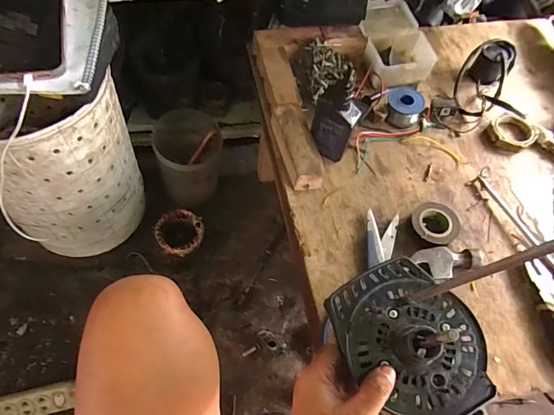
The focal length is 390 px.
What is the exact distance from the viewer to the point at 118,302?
1.268ft

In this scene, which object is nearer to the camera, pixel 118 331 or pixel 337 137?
pixel 118 331

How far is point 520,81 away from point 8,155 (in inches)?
30.78

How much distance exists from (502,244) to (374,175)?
18.6 cm

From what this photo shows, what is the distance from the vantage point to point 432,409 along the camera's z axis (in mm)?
307

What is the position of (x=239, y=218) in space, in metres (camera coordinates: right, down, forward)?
(-0.088, 0.030, 0.902)

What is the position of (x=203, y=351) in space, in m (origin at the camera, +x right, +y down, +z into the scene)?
(-0.080, 0.156, 0.406)

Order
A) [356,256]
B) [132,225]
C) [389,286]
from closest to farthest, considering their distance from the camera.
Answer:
[389,286] → [356,256] → [132,225]

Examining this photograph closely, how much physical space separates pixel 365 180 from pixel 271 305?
35.9 cm

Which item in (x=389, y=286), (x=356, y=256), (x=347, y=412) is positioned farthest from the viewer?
(x=356, y=256)

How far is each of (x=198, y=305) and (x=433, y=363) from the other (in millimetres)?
539

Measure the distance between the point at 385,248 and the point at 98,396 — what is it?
368 millimetres

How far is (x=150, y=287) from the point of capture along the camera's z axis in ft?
1.317

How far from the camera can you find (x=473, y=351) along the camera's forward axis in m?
0.328

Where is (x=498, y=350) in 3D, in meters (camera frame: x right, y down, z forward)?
(0.252, 0.166, 0.454)

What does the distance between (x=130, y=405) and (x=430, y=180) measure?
1.572ft

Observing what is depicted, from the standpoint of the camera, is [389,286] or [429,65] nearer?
[389,286]

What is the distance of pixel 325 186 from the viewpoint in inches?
21.86

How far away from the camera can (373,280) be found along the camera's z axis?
1.151ft

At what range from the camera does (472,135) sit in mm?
626

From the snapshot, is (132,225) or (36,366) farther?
(132,225)

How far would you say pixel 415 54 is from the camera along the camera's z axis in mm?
688

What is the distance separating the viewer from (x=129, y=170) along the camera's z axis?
0.697 metres
